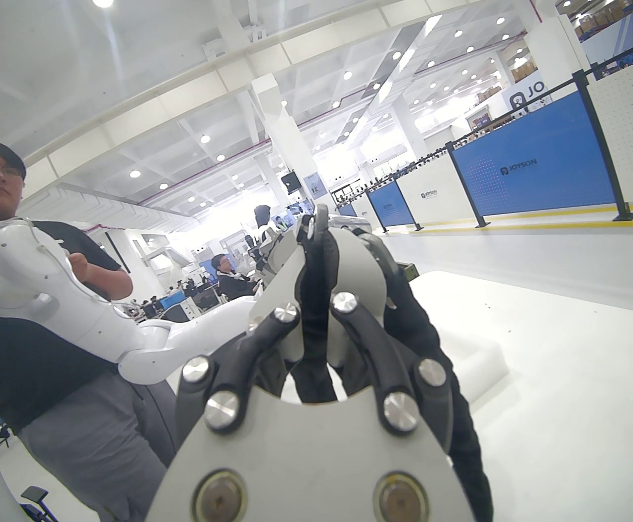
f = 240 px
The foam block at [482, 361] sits 12.2 in from the camera.
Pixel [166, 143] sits 254.8 in from the camera.
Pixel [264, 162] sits 334.7 in from the camera.
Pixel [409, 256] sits 133.3 in from the camera.
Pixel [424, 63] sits 294.6 in from the camera.
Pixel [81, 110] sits 189.0 in from the camera.
